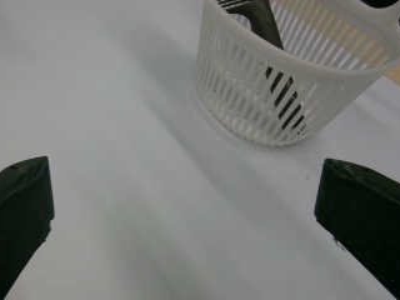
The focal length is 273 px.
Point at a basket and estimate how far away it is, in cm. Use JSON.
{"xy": [298, 75], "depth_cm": 15.9}
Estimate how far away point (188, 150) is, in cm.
23.0
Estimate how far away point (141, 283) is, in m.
0.177
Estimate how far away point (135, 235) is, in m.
0.193
